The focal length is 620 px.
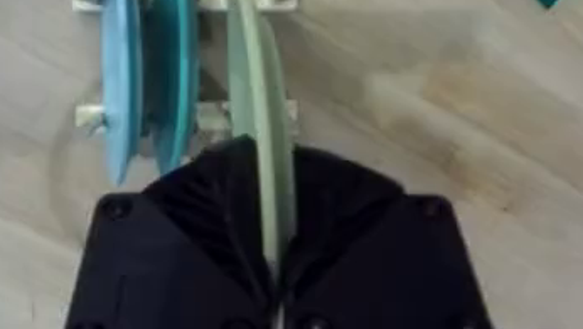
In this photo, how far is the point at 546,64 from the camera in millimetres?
402

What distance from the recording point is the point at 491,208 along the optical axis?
0.415 m

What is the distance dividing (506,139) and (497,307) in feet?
0.378

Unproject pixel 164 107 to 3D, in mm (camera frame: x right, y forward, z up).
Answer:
(-56, 268, 25)

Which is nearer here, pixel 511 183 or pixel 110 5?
pixel 110 5

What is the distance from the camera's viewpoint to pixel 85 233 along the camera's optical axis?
1.208ft

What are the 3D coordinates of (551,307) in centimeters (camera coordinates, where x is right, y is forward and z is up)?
(17.7, 43.8, -9.7)

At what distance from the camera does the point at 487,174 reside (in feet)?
1.343

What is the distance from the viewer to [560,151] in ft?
1.364

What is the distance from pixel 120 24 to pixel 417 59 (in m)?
0.207

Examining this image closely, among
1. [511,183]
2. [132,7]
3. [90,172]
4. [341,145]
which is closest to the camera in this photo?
[132,7]

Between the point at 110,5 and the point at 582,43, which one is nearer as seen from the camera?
the point at 110,5

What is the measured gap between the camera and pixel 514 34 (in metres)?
0.393

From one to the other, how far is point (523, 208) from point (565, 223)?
1.32 inches

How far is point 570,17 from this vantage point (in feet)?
1.306

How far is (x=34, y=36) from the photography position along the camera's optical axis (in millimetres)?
340

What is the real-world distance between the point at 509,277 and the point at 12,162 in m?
0.325

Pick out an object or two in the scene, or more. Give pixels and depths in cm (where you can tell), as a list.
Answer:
- paler light-blue plate (115, 53)
- teal plate (171, 44): 25.6 cm
- cream-yellow plate (260, 105)
